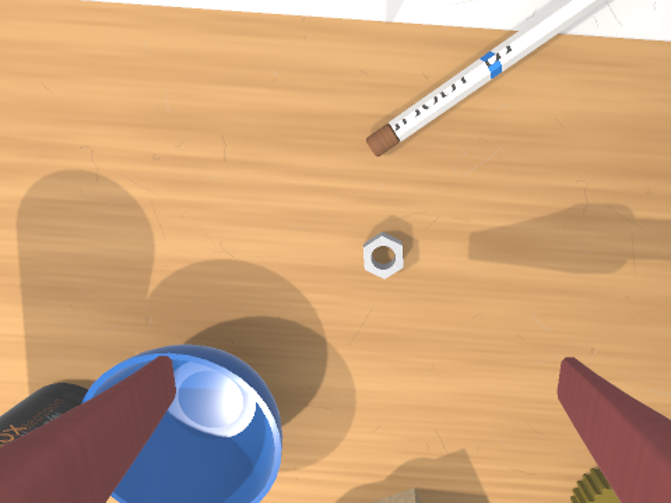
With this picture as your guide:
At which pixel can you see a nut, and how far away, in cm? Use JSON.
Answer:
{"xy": [383, 267], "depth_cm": 20.8}

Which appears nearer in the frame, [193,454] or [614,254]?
[614,254]

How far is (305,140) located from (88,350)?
0.17 m

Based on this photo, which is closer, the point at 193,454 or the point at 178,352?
the point at 178,352

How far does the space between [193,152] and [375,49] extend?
3.94 inches

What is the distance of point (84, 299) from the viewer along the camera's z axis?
240 millimetres

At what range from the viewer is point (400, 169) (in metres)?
0.20

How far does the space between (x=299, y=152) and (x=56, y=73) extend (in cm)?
11.8

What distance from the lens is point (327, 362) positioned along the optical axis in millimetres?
233

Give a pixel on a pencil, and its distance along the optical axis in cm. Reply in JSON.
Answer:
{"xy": [480, 73], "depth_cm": 17.7}

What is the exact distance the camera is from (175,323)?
237 millimetres

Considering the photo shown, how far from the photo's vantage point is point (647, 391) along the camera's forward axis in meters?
0.21

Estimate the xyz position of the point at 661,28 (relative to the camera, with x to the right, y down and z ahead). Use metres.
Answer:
(0.146, -0.100, 0.172)

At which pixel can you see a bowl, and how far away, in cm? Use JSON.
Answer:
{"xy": [204, 432], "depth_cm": 24.9}

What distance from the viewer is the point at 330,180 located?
20.7 cm

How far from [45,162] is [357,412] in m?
0.21

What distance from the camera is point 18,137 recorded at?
0.22m

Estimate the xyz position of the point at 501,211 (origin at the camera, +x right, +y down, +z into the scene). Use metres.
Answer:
(0.083, -0.020, 0.200)

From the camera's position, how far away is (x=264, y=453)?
0.747 ft
